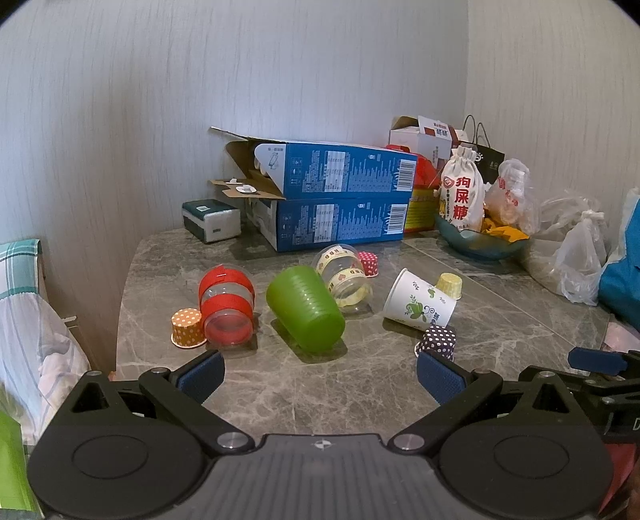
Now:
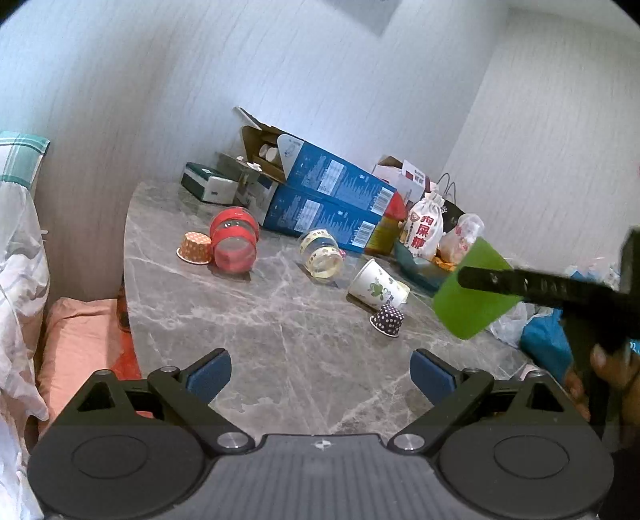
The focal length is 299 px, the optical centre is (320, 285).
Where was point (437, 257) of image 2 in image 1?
[487, 218]
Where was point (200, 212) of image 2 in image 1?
[204, 260]
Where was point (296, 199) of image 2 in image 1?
[304, 209]
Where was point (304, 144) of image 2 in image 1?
[288, 147]
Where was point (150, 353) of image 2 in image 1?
hidden
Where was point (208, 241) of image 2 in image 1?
[198, 318]
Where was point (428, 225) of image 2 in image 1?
[466, 188]
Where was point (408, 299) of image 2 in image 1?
[463, 291]
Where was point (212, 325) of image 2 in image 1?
hidden
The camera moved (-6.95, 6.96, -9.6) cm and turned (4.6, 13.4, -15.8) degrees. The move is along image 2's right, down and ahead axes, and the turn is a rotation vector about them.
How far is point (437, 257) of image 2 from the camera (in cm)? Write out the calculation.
Same point in image 1: (487, 218)
Lens distortion: too large to triangulate
Depth: about 84.3 cm
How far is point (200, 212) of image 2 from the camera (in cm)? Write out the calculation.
Same point in image 1: (204, 260)
Lens distortion: too large to triangulate
Depth: about 55.2 cm
